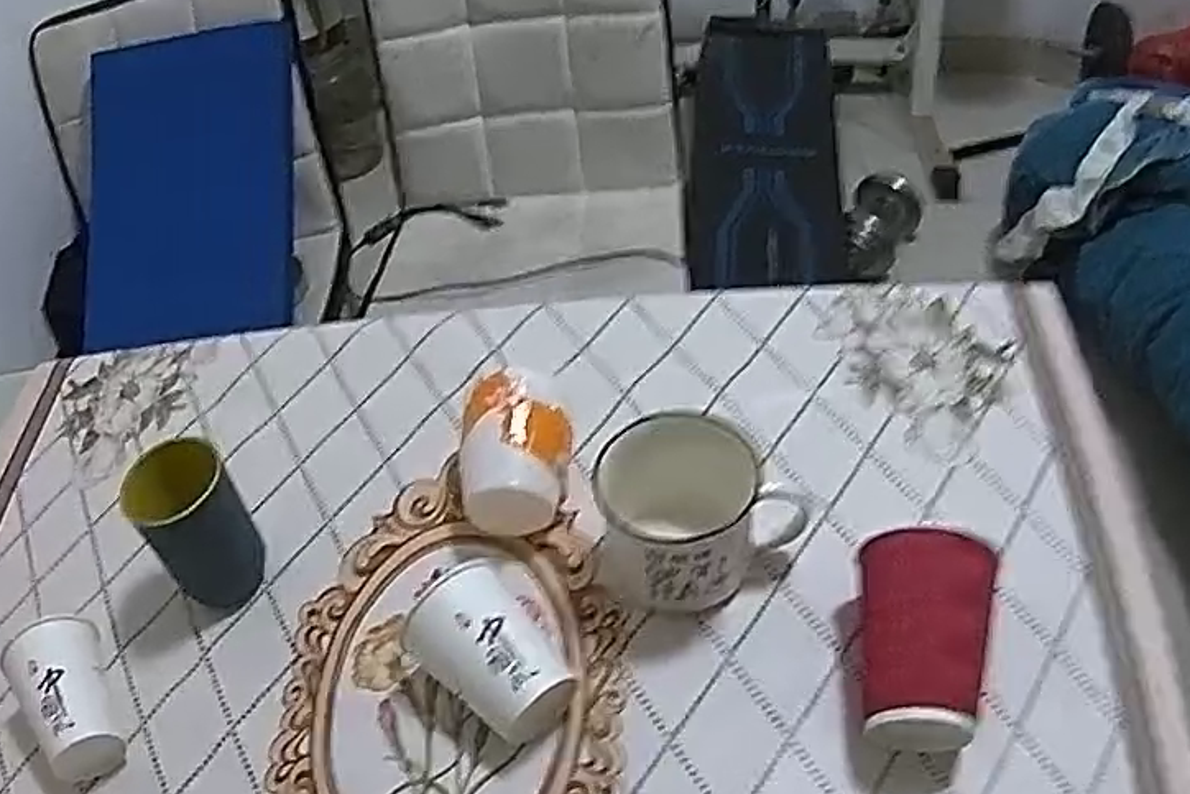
Input: Does the red paper cup at [924, 584] measure wider than 3 cm? (Y/N)
Output: Y
Input: Moving the orange-and-white cup at [513, 421] toward the red paper cup at [924, 584]: up or down, as seen in the picture?
Output: down
Input: For the orange-and-white cup at [513, 421], the stationary target, which direction must the white paper cup at [56, 666] be moved horizontally in the image?
Output: right
